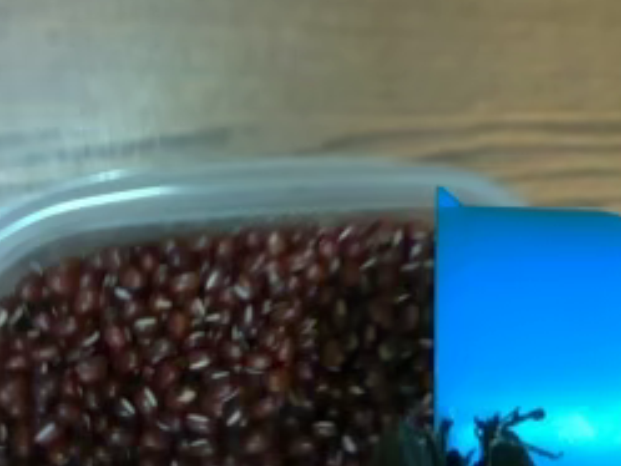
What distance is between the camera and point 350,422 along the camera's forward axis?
216 millimetres

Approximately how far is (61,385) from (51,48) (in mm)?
103

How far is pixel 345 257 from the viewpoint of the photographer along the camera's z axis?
0.734 ft

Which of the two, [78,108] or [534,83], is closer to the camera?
[78,108]

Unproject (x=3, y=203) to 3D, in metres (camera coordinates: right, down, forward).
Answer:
(-0.084, -0.009, 0.249)

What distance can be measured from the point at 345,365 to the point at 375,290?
0.02 metres

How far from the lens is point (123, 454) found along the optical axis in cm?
20.8

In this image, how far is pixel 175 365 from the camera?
0.691ft

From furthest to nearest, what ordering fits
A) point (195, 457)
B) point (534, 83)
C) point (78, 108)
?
1. point (534, 83)
2. point (78, 108)
3. point (195, 457)

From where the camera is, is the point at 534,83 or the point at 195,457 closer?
the point at 195,457

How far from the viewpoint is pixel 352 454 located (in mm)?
216

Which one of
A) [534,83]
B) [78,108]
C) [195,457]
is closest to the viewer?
[195,457]

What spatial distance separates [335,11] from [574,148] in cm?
10.6

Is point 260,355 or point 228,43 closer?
point 260,355

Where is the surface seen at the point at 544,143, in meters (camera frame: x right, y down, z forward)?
(0.090, -0.034, 0.300)

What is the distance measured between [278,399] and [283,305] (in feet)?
0.08

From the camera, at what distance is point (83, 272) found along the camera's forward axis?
0.21 metres

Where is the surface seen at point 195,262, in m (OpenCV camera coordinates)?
(-0.028, 0.007, 0.216)

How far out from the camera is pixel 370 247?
0.743ft

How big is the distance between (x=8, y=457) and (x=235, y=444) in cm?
5.1

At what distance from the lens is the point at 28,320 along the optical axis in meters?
0.21

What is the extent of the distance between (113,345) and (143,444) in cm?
2.5

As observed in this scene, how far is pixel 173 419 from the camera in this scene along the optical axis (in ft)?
0.69
